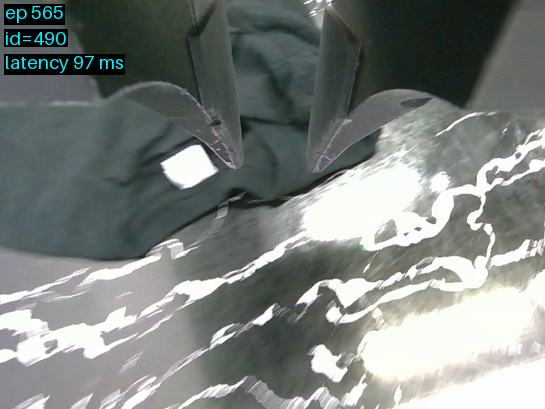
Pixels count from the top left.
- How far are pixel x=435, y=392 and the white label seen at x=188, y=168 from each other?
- 0.234 m
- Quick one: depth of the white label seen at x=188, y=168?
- 0.281 m
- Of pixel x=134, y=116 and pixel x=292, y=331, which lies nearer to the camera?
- pixel x=292, y=331
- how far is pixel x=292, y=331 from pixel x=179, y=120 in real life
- 0.169 m
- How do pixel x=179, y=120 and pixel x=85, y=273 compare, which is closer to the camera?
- pixel x=179, y=120
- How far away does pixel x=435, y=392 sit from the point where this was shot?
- 0.190 m
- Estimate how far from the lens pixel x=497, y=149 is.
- 0.236 m
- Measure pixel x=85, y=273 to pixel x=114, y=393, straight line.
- 0.092 m
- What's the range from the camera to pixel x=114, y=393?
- 0.225 m
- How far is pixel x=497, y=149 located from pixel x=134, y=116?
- 0.307 m
